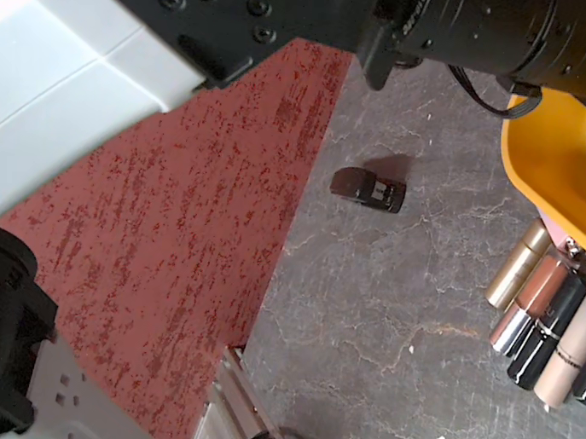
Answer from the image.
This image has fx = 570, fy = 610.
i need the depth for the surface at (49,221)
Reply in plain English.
The camera depth at the surface at (49,221) is 768 millimeters.
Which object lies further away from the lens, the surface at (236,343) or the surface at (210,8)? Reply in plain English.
Out of the surface at (236,343) and the surface at (210,8), the one further from the camera is the surface at (236,343).
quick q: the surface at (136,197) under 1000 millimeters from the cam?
Yes
